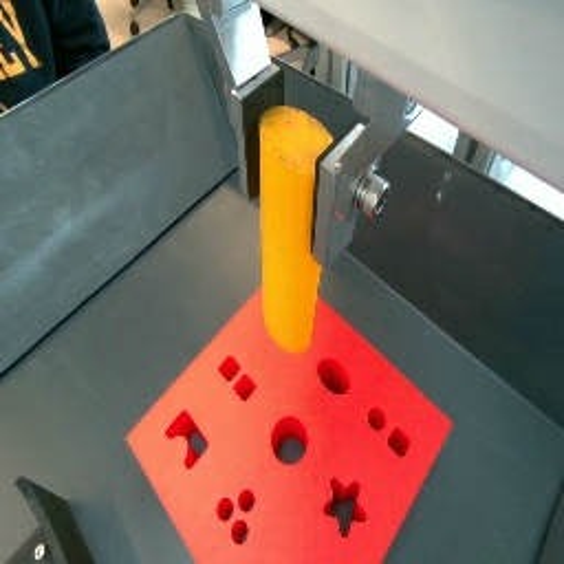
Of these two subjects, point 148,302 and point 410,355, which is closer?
point 410,355

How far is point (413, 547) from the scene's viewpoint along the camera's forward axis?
0.327 meters

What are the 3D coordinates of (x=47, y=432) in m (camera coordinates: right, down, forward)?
(-0.270, 0.134, 0.402)

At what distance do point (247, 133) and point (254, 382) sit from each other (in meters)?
0.258

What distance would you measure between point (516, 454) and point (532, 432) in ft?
0.094

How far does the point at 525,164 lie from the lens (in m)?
0.062

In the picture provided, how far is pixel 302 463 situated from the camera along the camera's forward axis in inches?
12.65

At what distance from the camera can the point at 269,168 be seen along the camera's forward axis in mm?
129

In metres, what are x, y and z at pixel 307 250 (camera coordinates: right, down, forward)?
(0.014, -0.010, 0.147)

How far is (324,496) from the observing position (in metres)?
0.307

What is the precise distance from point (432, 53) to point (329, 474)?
11.86 inches

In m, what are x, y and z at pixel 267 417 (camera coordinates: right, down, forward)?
(-0.008, 0.102, 0.344)

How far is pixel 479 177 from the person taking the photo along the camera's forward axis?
33.6cm

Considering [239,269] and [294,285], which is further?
[239,269]

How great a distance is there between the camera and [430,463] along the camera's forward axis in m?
0.314

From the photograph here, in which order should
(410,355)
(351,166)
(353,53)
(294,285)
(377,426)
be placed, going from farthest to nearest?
(410,355)
(377,426)
(294,285)
(351,166)
(353,53)

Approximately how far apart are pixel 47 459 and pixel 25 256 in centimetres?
20.3

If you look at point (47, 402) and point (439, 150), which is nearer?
point (439, 150)

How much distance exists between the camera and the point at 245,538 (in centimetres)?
31.6

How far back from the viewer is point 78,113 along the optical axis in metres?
0.489

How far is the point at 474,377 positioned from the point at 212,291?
340 mm

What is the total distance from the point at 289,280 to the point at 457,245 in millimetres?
295

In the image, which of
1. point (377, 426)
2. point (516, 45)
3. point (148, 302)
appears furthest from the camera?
point (148, 302)
